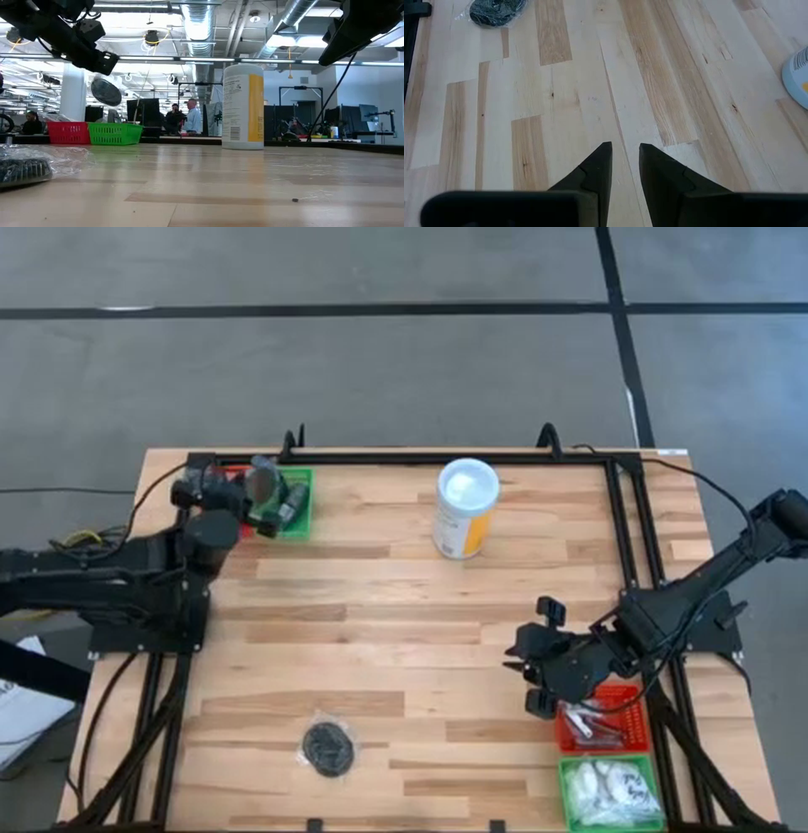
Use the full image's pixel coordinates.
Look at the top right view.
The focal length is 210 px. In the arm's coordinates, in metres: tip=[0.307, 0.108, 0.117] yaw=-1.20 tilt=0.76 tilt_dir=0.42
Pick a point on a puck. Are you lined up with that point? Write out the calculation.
Puck: pixel (498, 11)
Going straight down, the gripper lands at: (621, 176)
Gap right in the image ≈ -0.186 m
Gap up in the image ≈ 0.246 m
Image right, in the arm's axes = (cos(yaw), sin(yaw)) = (cos(-1.20), sin(-1.20)) = (0.362, -0.932)
Image up, in the arm's axes = (-sin(yaw), cos(yaw)) = (0.932, 0.362)
Move = gap right * image right + gap up * image up = -0.186 * (0.362, -0.932) + 0.246 * (0.932, 0.362) = (0.162, 0.262) m
New position = tip + move = (0.307, 0.108) + (0.162, 0.262) = (0.469, 0.370) m
Length of the move = sqrt(0.162^2 + 0.262^2) = 0.308 m
Lined up (within 0.02 m)? 0.308 >= 0.02, so no
